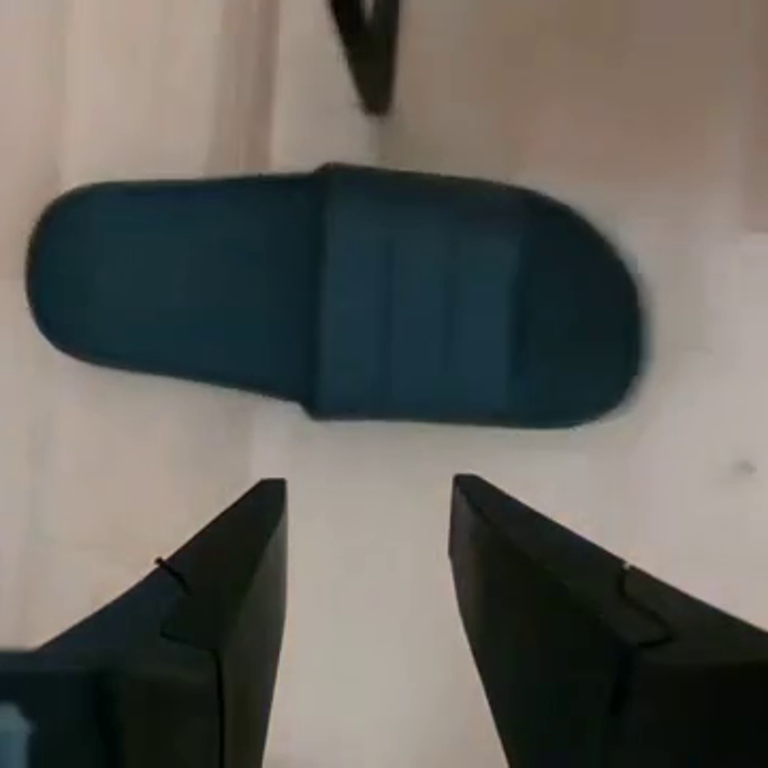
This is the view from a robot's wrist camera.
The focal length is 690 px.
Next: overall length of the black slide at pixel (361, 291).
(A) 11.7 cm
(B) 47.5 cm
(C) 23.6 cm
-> (C) 23.6 cm
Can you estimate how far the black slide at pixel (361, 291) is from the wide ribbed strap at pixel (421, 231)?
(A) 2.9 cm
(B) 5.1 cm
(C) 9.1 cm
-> (A) 2.9 cm
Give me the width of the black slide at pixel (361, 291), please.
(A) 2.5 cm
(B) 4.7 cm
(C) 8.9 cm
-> (C) 8.9 cm
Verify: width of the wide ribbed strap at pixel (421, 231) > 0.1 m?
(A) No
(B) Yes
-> (A) No
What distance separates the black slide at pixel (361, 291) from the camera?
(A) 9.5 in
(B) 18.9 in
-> (A) 9.5 in
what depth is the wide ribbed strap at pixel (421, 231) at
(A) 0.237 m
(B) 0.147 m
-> (A) 0.237 m
